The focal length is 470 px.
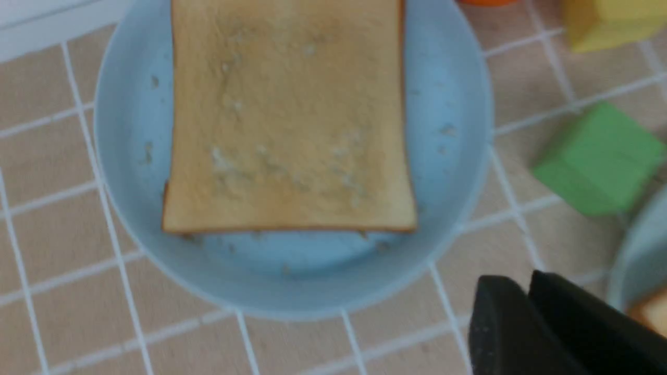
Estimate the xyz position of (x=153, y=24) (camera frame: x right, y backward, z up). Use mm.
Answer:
(-95, -246, 88)

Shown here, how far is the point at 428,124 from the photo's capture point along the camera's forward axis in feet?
0.794

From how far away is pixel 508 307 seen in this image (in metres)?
0.099

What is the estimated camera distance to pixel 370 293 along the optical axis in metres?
0.215

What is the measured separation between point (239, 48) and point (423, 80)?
9.5 cm

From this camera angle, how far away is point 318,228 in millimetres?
225

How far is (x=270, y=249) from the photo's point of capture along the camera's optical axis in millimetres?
235

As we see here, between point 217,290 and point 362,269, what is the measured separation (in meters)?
0.069

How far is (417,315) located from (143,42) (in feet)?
0.648

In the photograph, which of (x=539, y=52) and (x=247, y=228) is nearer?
(x=247, y=228)

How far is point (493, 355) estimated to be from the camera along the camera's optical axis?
9.1 cm

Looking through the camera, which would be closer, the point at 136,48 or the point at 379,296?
the point at 379,296

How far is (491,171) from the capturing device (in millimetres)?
242

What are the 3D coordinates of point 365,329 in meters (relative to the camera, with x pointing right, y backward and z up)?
(0.014, -0.230, -0.067)

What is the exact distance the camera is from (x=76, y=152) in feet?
0.811

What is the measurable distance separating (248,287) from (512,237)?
0.433 feet

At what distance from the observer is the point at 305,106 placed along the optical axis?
0.752 ft

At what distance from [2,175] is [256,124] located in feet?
0.454

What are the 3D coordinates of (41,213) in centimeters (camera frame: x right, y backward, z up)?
(-15.1, -24.2, -1.0)

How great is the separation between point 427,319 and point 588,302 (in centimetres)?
13.2
